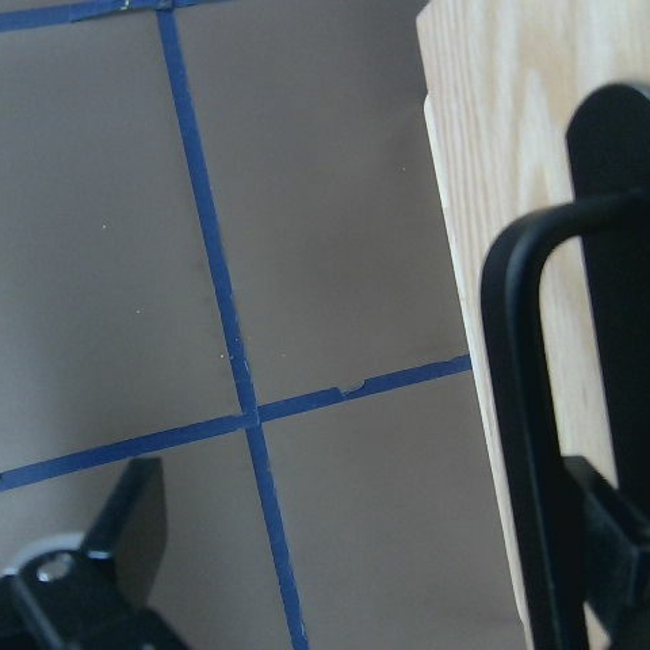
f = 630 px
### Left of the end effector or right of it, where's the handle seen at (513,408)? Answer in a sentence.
With respect to the fingers, the handle seen at (513,408) is located on the right.

